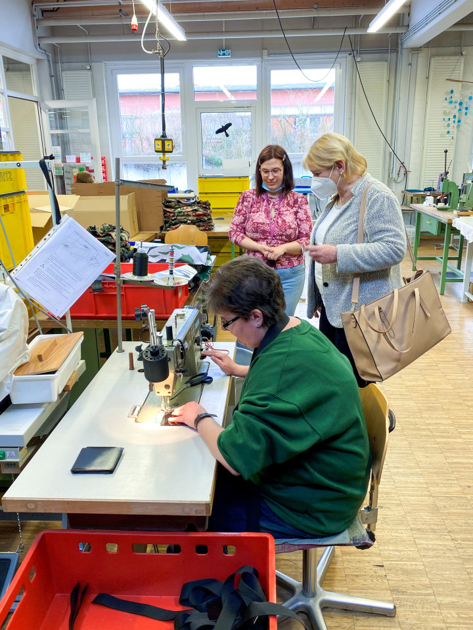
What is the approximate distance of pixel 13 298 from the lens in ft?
4.79

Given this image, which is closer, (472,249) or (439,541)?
(439,541)

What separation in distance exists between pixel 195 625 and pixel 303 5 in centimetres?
759

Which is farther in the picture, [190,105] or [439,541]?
[190,105]

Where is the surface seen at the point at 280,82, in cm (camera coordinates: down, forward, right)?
(-359, 777, 68)

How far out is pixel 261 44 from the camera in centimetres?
751

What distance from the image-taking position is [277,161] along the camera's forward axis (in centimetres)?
278

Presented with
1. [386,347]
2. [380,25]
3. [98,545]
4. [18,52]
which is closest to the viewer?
[98,545]

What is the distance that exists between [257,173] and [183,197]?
247cm

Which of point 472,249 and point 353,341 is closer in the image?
point 353,341

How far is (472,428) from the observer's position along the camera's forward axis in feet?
9.05

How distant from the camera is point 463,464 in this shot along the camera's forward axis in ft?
8.03

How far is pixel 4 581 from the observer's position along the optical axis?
151 centimetres

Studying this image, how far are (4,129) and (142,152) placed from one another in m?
2.14

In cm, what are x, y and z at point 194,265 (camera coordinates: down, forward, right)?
(-29, 296, -24)

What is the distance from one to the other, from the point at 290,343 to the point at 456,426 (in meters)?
1.96

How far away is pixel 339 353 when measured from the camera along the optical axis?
1325 millimetres

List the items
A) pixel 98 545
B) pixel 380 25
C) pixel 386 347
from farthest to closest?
1. pixel 380 25
2. pixel 386 347
3. pixel 98 545

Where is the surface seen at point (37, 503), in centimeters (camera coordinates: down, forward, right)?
(44, 117, -46)

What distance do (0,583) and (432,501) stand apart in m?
1.71

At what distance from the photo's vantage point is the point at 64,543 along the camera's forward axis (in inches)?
46.4

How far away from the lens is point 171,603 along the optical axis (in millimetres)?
1201

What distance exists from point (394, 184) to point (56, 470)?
7.70m
